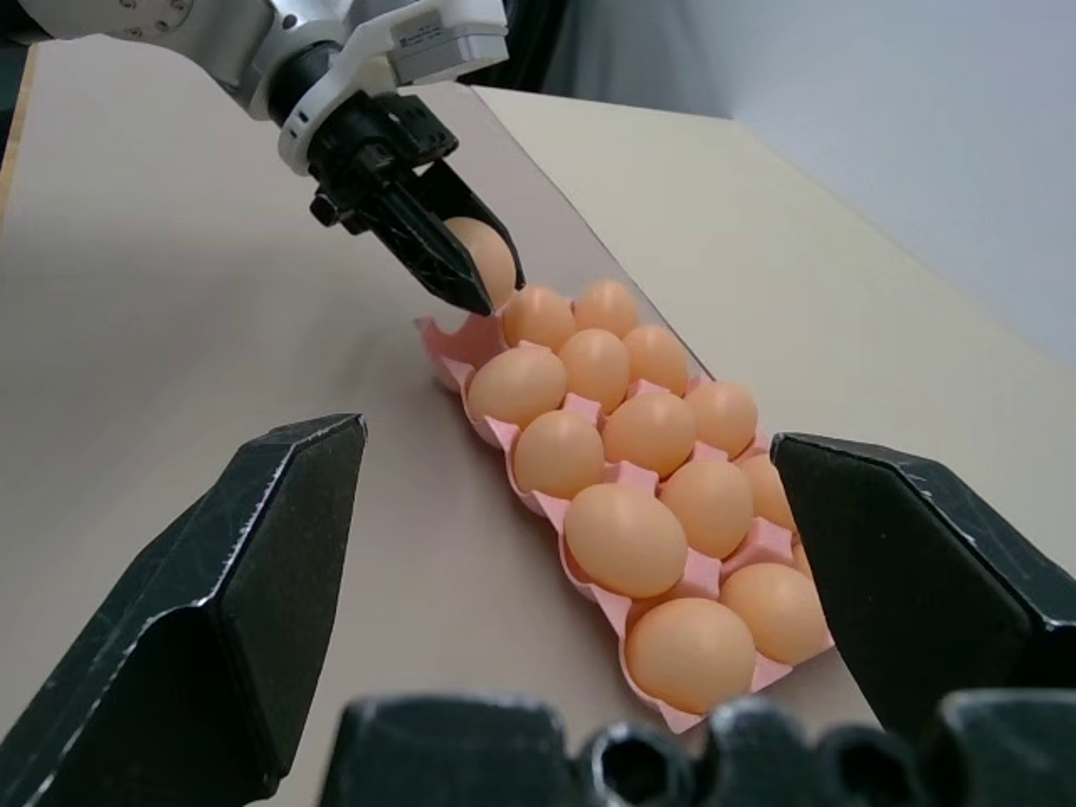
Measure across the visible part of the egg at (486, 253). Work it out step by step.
Physical size ≈ 4.2 cm
Edge pixels: (468, 218), (510, 297)
Apparent size = √((510 − 468)² + (297 − 218)²) = 89 px
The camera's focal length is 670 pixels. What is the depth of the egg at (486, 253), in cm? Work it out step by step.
Depth = focal length × physical size / apparent size = 670 × 4.2 / 89 = 31.6 cm
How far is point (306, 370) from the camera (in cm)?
33.9
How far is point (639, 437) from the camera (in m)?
0.31
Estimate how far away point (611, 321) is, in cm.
38.2
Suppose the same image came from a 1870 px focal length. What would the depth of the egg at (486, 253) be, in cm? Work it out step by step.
Depth = focal length × physical size / apparent size = 1870 × 4.2 / 89 = 88.2 cm
